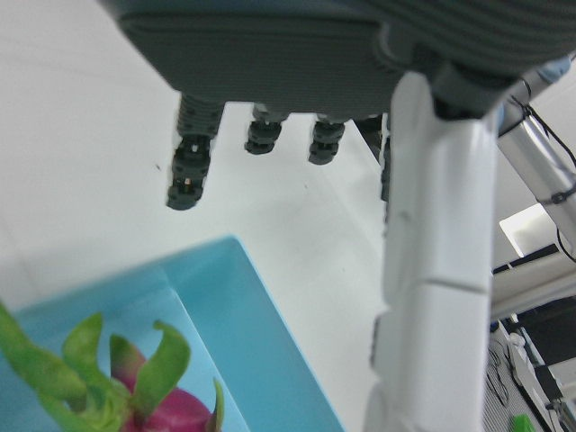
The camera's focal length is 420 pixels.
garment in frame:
False
distance the bin wall at (253,334) to the point at (390,218):
32.9 cm
farther from viewpoint the point at (316,65) vs the point at (77,146):
The point at (77,146)
Euclidean distance the point at (254,40) to the point at (41,175):
39.6 cm
